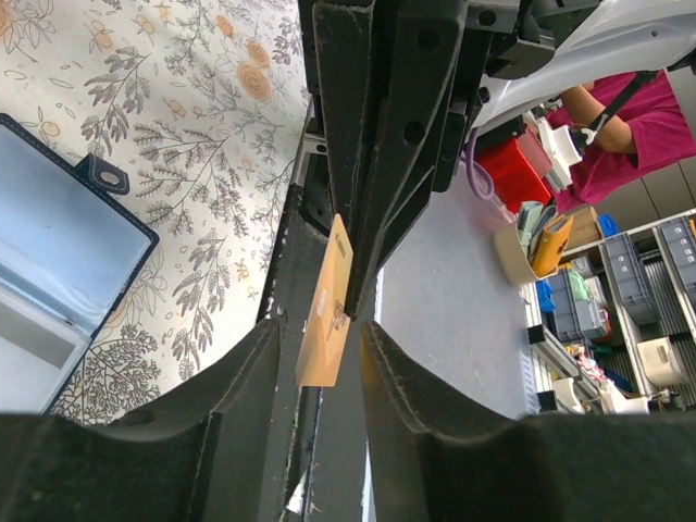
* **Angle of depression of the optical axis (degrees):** 33°
